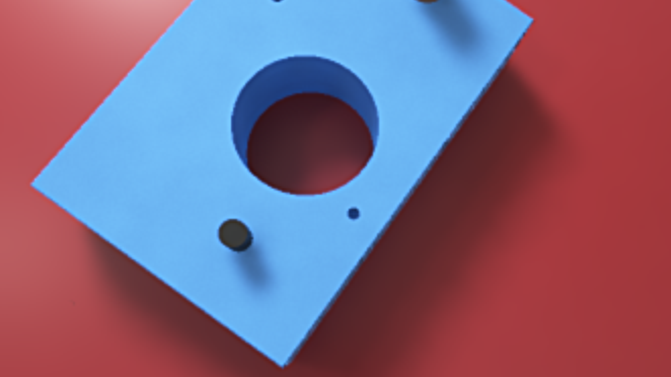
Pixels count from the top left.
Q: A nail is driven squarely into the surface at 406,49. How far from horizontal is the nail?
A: 90°
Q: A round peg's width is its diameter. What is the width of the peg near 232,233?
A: 1.0 cm
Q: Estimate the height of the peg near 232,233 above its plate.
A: 1.2 cm
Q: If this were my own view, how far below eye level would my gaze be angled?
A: 76°
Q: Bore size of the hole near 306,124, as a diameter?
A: 5.4 cm
